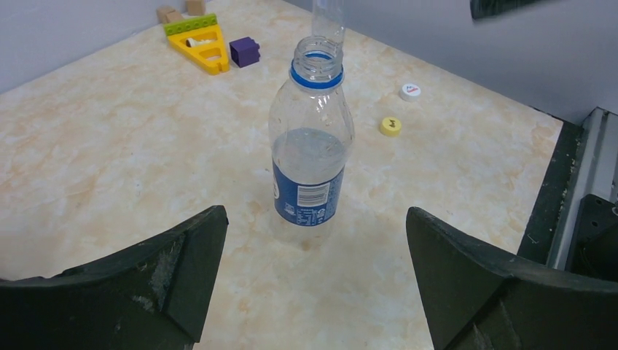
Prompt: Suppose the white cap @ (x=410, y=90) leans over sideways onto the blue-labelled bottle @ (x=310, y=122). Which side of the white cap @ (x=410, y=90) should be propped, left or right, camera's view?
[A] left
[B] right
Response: A

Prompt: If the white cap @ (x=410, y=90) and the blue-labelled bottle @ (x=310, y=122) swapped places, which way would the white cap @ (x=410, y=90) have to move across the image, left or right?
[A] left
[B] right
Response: A

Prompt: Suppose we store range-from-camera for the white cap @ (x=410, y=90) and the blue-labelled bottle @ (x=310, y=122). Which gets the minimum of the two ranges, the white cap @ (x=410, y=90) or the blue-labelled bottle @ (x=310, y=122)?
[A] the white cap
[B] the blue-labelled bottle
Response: B

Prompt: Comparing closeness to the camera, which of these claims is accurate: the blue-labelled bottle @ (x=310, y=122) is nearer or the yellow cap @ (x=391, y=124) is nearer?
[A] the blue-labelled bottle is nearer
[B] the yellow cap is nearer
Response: A

